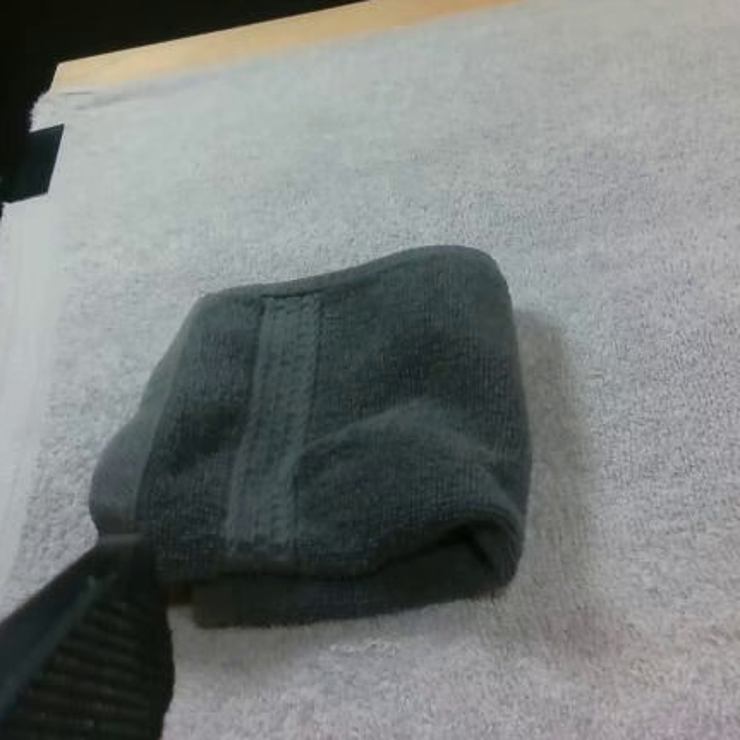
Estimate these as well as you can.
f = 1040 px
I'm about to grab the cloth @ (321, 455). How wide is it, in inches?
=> 6.4 in
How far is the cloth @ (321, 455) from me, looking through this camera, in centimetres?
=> 35.7 cm
